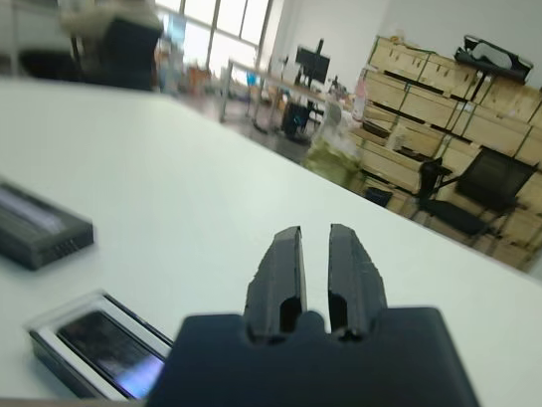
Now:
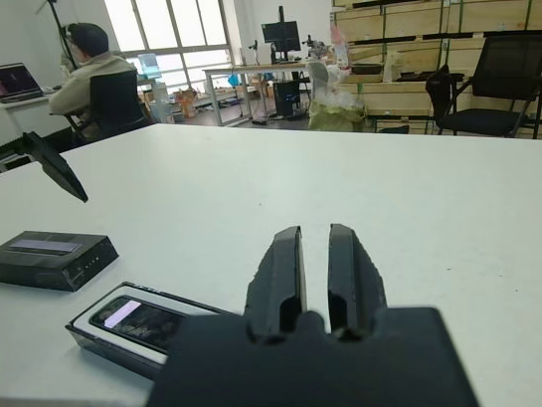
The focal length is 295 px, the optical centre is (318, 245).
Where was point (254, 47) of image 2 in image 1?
[283, 61]
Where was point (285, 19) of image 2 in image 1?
[321, 53]
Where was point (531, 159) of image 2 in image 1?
[499, 287]
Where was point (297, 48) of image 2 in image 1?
[322, 80]
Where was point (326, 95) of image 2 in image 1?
[333, 135]
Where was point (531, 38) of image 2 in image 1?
[515, 166]
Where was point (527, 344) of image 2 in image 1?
out of view
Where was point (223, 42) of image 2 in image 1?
[256, 42]
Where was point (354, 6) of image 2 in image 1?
[385, 72]
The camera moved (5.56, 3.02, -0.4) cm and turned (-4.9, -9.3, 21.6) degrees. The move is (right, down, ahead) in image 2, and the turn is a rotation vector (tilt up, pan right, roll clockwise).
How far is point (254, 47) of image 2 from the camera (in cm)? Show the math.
Match in image 1: (283, 61)
Lens distortion: small
Corrected for the turn = (283, 61) rotated by (4.9, 9.3, -21.6) degrees = (257, 48)
Shift in x = 257 - 254 = 3 px, too small to triangulate
Depth ≈ 394.4 cm
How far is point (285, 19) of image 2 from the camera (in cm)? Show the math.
Match in image 1: (321, 53)
Lens distortion: small
Corrected for the turn = (321, 53) rotated by (4.9, 9.3, -21.6) degrees = (289, 21)
Shift in x = 289 - 285 = 4 px, too small to triangulate
Depth ≈ 363.9 cm
